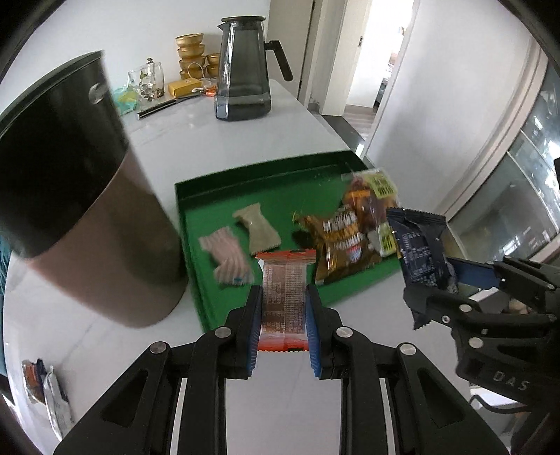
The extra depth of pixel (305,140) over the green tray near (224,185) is 0.104 m.
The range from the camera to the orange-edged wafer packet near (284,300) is 0.113 m.
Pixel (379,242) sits 0.250 m from the camera.
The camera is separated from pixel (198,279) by 0.231 m.
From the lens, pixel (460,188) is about 0.869 m away.
